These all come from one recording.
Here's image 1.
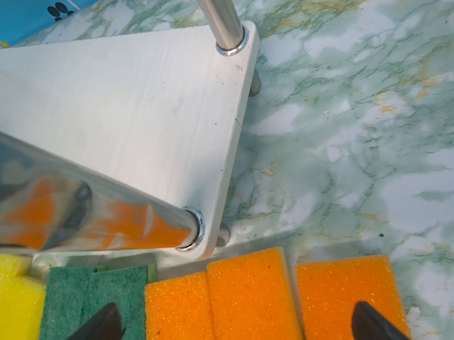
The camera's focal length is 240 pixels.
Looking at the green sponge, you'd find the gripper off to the right in this shot.
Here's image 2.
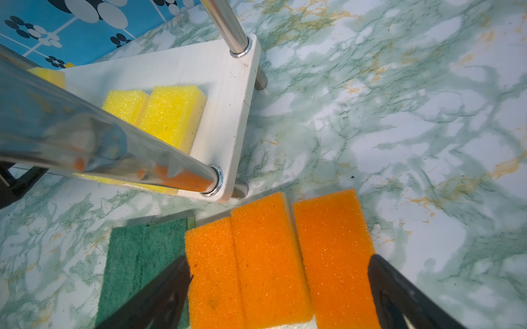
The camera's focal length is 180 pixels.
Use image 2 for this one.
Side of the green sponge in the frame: left.
